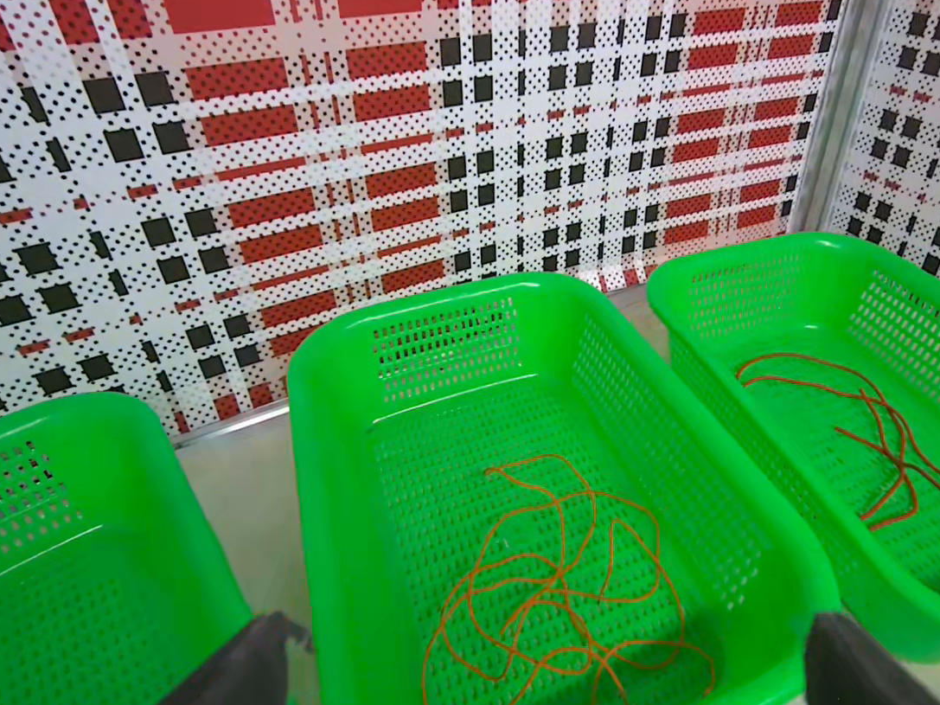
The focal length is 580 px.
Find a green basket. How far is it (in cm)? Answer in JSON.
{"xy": [456, 381], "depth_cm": 55.1}
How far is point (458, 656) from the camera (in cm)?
37.1
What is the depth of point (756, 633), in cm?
34.9
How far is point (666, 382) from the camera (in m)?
0.437
